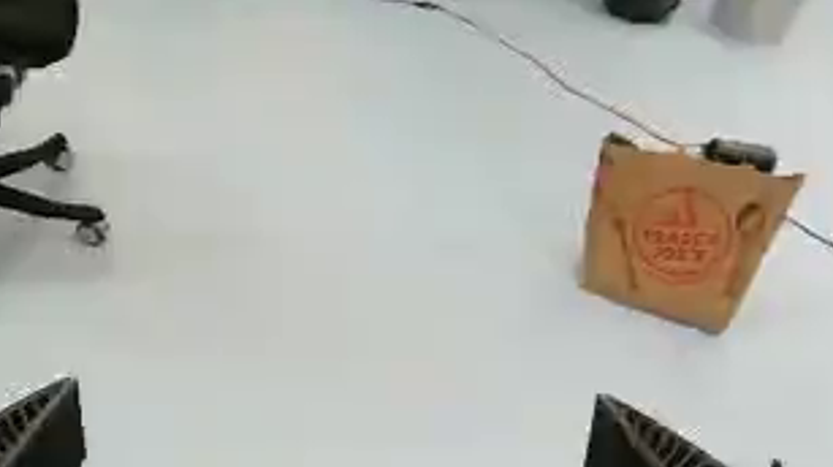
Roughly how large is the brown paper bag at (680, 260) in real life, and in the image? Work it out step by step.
Actual span ~ 33.9 cm
Edges: (668, 319), (702, 159)
Apparent span = sqrt((702 - 668)**2 + (319 - 159)**2) = 164 px
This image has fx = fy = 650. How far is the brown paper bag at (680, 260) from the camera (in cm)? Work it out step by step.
Depth = focal length * actual span / apparent span = 650 * 33.9 / 164 = 134.4 cm
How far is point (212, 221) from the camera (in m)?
1.599
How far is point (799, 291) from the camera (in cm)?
146.6
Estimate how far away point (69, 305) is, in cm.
135.3
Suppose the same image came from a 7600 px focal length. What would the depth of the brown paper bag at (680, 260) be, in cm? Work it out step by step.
Depth = focal length * actual span / apparent span = 7600 * 33.9 / 164 = 1571.0 cm
